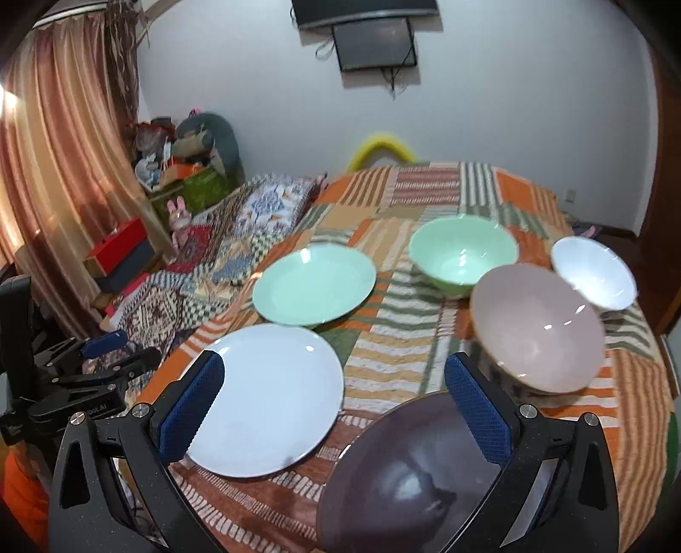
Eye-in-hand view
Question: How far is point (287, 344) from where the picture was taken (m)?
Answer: 0.296 m

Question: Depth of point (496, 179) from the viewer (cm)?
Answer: 55.8 cm

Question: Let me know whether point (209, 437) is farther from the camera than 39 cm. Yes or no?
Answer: no

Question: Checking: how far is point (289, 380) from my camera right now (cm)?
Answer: 26.1 cm

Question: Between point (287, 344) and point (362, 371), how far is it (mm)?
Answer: 95 mm

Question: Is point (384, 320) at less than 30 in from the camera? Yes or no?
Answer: yes

